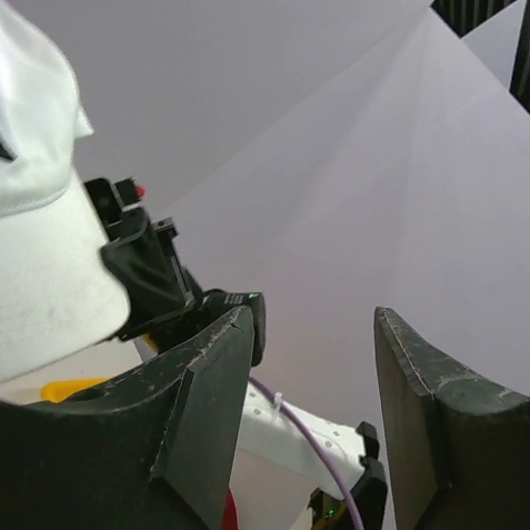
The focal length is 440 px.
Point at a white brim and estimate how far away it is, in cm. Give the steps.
Location: (53, 302)
Edge pixels: (3, 218), (63, 357)
Size in the image = √((63 - 3)² + (357 - 218)²) = 151 px
Real size ≈ 7.2 cm
Depth = focal length × real size / size in the image = 440 × 7.2 / 151 = 21.0 cm
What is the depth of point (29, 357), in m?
0.20
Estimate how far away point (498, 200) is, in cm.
82.5
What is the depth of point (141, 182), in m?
0.94
